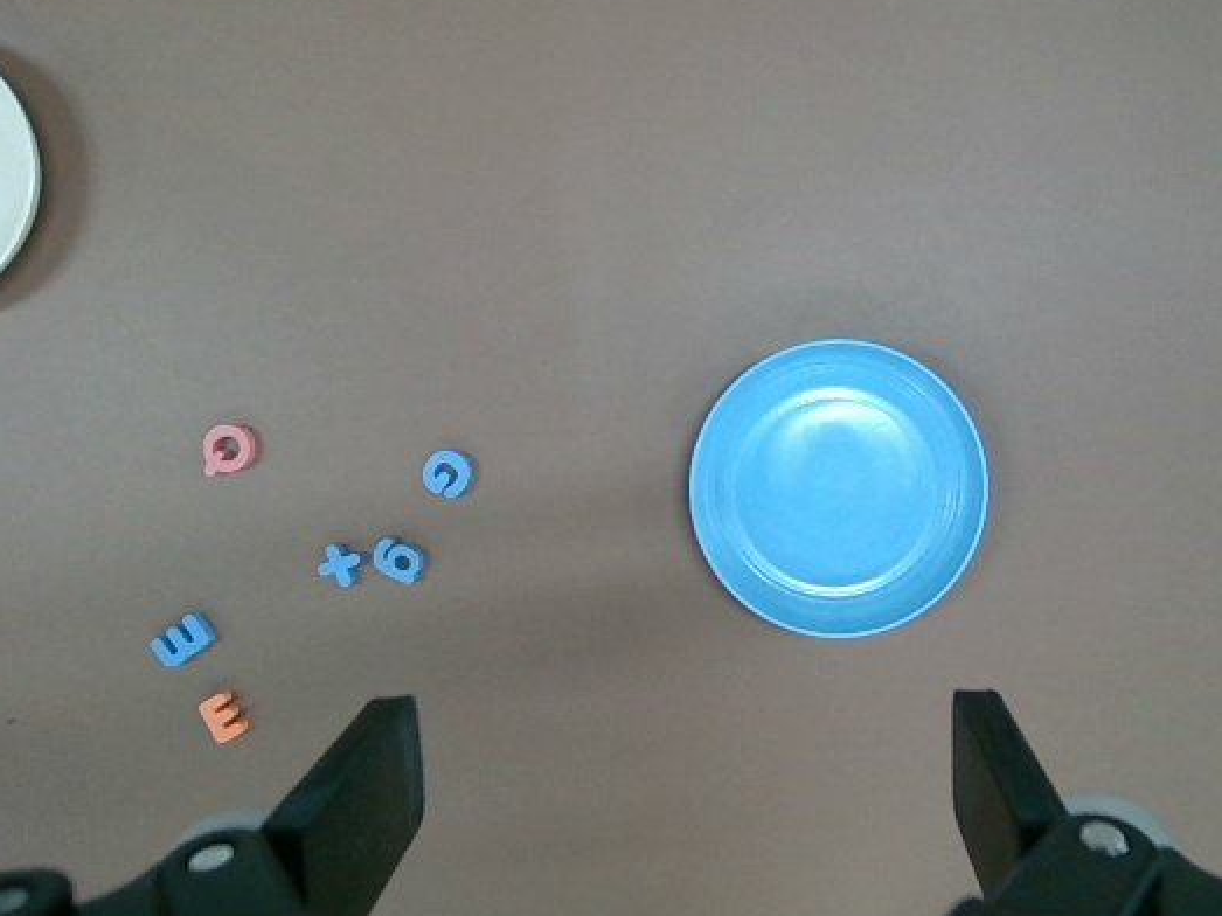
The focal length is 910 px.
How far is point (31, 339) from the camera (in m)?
0.622
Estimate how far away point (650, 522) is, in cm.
62.2
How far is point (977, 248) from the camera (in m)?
0.620
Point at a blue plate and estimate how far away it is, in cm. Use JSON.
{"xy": [842, 470], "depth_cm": 61.8}
